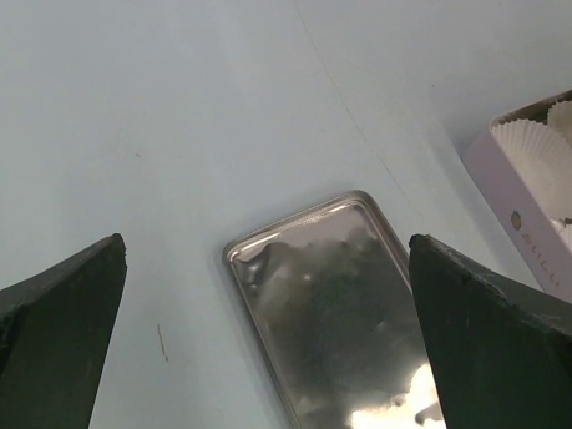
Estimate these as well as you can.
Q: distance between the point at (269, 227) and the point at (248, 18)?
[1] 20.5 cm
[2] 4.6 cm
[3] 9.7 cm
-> 1
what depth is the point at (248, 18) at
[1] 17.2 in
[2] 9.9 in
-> 1
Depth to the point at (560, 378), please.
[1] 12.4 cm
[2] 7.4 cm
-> 2
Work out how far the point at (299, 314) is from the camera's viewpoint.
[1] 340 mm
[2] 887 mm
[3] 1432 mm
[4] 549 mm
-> 1
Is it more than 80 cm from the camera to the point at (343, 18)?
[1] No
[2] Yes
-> 1
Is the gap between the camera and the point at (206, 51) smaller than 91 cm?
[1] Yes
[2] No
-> 1
